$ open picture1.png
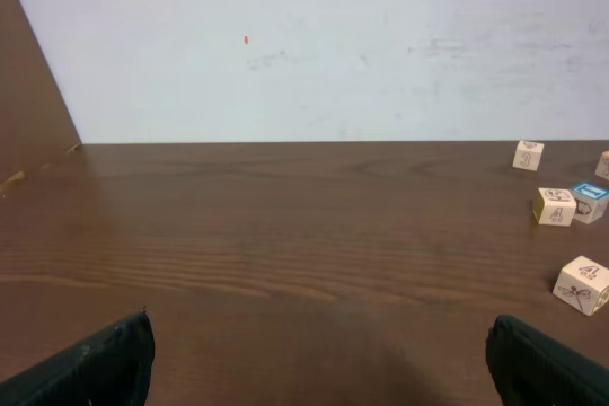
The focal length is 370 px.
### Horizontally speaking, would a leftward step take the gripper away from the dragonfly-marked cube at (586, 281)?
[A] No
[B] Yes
[B] Yes

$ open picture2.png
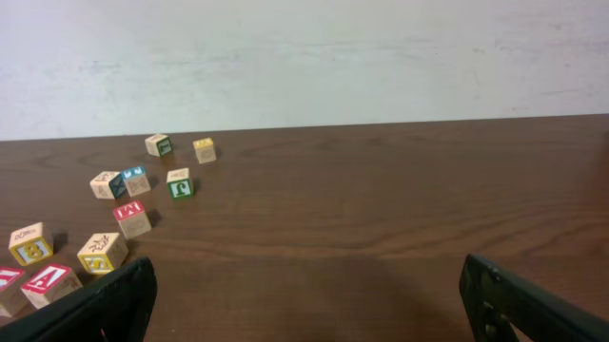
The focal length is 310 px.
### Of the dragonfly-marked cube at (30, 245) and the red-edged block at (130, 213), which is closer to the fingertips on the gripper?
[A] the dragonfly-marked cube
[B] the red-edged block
[B] the red-edged block

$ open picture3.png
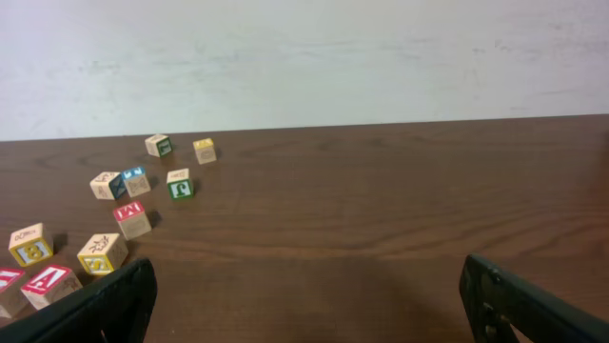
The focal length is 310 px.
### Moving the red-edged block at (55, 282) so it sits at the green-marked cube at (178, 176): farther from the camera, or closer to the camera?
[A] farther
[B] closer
[A] farther

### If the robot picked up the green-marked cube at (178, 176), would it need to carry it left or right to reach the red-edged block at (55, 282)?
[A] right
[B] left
[B] left

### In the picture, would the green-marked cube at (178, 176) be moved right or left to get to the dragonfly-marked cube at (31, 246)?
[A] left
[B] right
[A] left

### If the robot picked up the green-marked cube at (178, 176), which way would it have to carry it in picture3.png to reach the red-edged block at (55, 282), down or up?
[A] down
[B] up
[A] down

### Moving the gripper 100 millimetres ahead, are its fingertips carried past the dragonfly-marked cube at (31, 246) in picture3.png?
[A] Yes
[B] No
[B] No

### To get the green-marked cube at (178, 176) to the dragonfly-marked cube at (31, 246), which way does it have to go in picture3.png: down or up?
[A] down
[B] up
[A] down

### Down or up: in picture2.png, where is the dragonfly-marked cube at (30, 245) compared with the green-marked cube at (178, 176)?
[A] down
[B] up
[A] down

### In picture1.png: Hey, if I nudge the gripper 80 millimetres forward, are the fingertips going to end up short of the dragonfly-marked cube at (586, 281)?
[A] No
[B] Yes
[B] Yes

